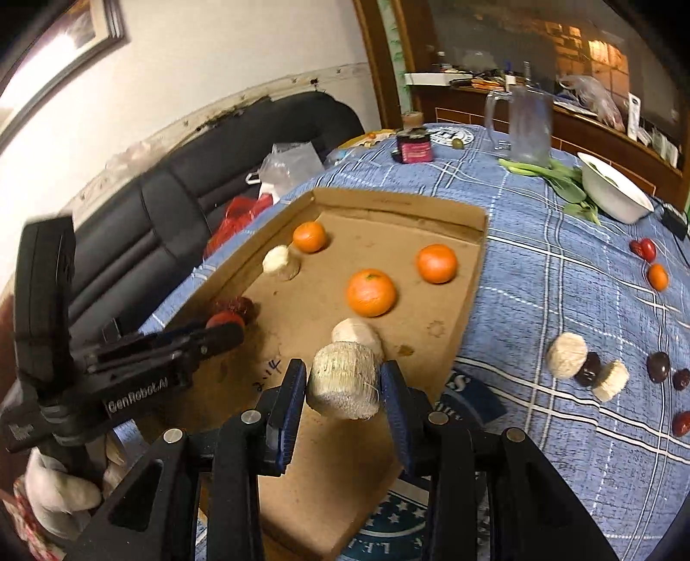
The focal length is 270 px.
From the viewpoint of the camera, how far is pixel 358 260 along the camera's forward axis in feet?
0.804

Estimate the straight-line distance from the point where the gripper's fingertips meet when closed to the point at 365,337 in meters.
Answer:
0.036

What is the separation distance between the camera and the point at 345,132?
108.9 centimetres

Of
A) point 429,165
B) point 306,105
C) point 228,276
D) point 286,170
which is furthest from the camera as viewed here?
point 306,105

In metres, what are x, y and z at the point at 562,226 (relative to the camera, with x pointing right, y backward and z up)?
(0.257, -0.219, 0.083)

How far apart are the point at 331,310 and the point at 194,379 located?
13.3 cm

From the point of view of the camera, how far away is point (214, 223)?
0.906 meters

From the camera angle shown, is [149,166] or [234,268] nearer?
[234,268]

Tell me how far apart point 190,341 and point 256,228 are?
8.81 inches

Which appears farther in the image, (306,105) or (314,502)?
(306,105)

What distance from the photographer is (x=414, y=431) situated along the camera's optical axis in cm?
7.3

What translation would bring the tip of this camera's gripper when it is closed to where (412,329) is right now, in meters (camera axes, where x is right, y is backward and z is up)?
(0.050, -0.056, 0.014)

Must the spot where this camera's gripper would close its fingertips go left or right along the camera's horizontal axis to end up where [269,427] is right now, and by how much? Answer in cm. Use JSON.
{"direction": "left", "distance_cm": 2.3}

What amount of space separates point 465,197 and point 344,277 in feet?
0.598

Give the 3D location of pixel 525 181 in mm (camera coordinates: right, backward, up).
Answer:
(276, -296, 173)

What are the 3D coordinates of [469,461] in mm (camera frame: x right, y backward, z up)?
(35, -55, -44)

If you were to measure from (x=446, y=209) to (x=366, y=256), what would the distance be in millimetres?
90

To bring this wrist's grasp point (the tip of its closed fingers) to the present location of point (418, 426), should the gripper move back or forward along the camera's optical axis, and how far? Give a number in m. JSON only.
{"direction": "back", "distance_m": 0.054}

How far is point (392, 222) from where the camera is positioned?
10.71 inches

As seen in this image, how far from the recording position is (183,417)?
170mm

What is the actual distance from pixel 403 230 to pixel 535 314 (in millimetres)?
155

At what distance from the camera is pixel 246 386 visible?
0.180 metres

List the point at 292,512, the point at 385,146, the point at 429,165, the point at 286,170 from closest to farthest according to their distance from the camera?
the point at 292,512 < the point at 429,165 < the point at 385,146 < the point at 286,170

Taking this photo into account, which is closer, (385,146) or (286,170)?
(385,146)

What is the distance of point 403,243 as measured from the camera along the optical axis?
249mm

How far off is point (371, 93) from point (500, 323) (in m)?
1.687

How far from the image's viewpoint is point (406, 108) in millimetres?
1175
